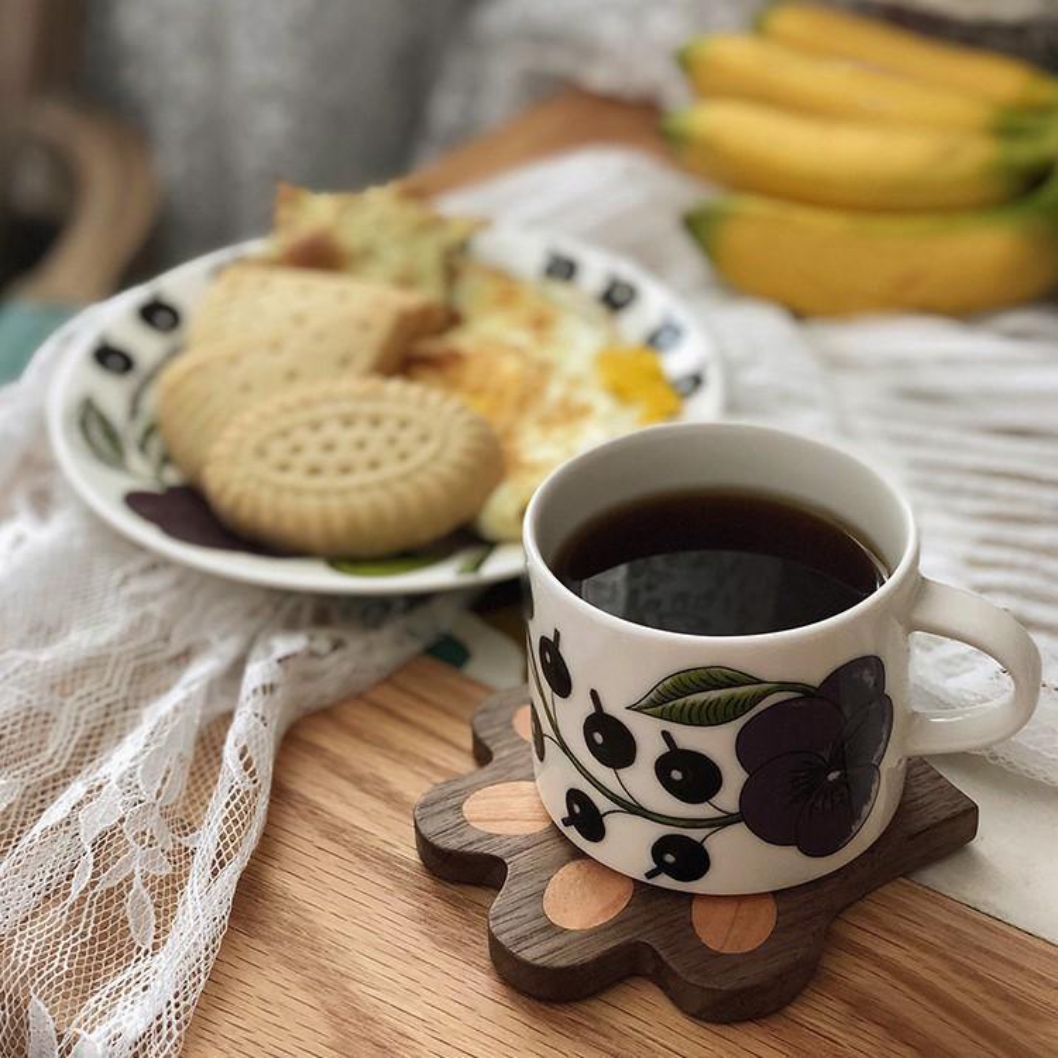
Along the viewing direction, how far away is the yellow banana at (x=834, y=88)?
69.7 centimetres
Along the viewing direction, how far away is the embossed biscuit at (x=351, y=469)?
53.6 centimetres
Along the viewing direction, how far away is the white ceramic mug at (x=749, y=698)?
41.5 centimetres
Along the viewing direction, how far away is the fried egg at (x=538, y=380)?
60.1 centimetres
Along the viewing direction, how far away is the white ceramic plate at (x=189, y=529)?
54.2 centimetres
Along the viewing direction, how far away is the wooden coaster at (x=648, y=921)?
43.8 centimetres
